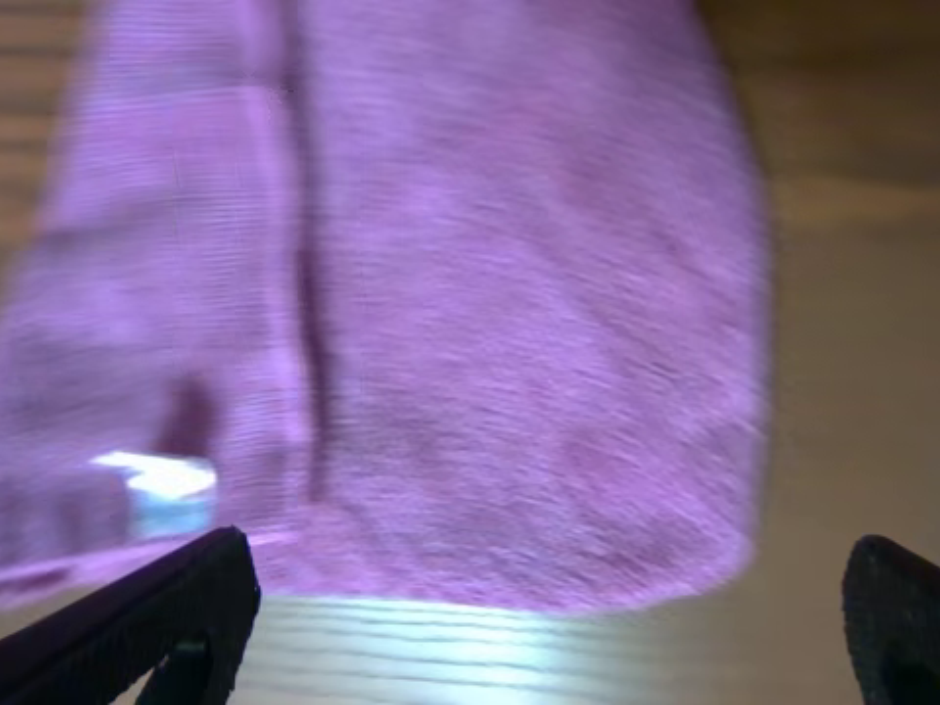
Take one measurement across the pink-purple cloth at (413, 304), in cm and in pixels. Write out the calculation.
Real size ≈ 23.3 cm
Opposite edges: (5, 300), (765, 308)
Size in the image = √((765 − 5)² + (308 − 300)²) = 760 px
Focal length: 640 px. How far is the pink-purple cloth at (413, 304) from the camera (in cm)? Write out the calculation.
Depth = focal length × real size / size in the image = 640 × 23.3 / 760 = 19.6 cm
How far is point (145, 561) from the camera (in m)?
0.195
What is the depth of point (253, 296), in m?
0.196
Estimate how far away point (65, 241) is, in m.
0.199
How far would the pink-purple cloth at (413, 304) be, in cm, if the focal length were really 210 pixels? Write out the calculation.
Depth = focal length × real size / size in the image = 210 × 23.3 / 760 = 6.4 cm
